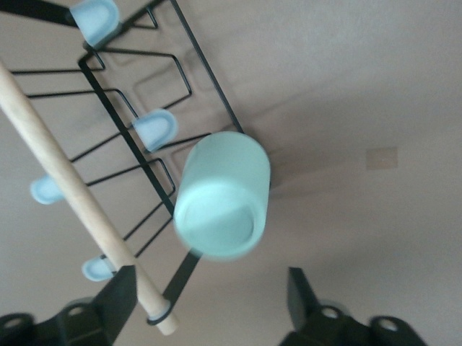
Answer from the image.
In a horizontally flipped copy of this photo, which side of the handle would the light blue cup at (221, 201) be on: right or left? left
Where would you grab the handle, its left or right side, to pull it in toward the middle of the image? right
